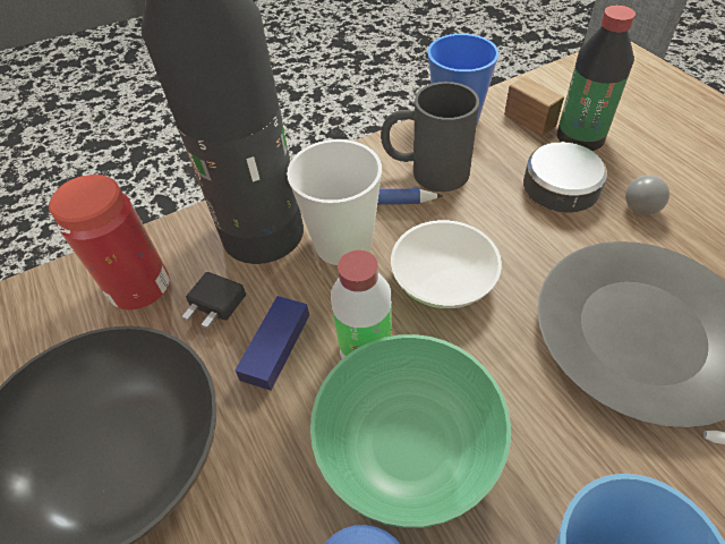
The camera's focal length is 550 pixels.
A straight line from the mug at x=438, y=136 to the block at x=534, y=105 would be 7 inches long.
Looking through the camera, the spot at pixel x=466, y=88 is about 23 inches away.
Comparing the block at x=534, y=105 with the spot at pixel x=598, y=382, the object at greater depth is the block at x=534, y=105.
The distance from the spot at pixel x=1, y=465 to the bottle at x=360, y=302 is 12 inches.
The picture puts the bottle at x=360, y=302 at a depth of 16 inches.
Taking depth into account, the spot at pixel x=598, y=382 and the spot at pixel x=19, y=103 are 108 inches apart.
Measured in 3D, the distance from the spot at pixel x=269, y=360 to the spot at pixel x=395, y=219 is 9 inches.
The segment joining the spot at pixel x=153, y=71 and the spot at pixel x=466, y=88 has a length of 93 inches.
